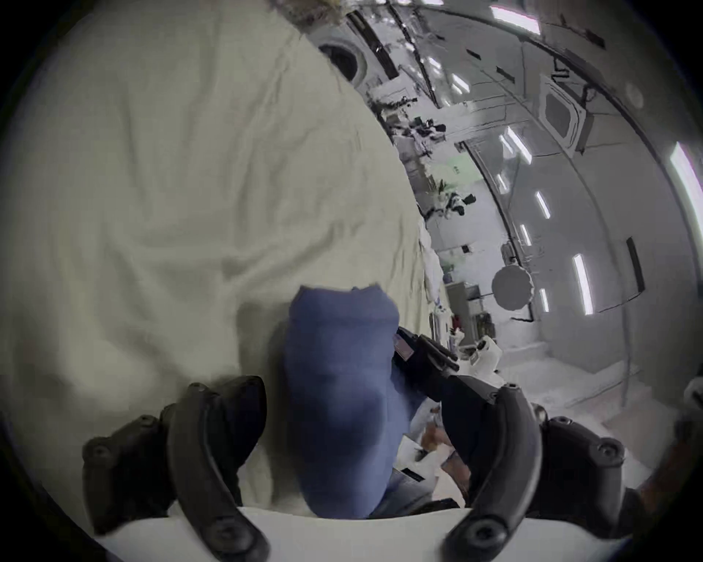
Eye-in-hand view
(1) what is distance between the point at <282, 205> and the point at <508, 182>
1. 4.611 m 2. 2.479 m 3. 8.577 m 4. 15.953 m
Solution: 3.
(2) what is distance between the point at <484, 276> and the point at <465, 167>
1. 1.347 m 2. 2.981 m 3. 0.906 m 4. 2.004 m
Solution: 2.
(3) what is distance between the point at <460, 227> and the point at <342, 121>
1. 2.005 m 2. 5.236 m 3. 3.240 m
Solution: 2.
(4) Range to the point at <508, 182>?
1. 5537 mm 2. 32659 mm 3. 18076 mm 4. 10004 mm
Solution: 1.
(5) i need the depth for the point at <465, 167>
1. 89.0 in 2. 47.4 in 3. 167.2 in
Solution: 3.
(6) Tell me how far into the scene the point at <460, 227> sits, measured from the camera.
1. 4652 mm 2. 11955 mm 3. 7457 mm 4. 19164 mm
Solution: 1.
